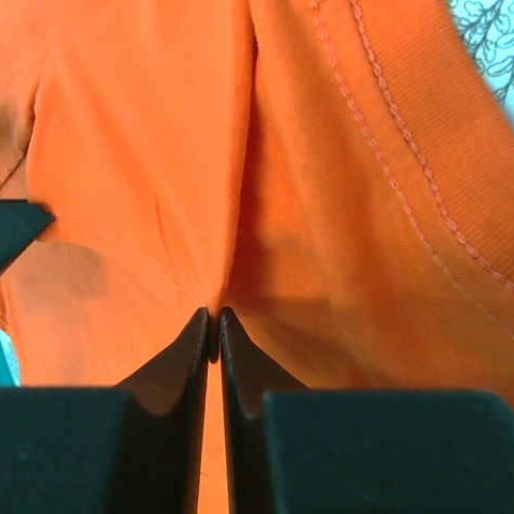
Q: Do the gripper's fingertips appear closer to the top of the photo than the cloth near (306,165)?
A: No.
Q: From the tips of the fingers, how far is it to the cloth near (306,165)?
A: It measures 6.1 centimetres.
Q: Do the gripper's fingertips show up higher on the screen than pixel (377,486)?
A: Yes.
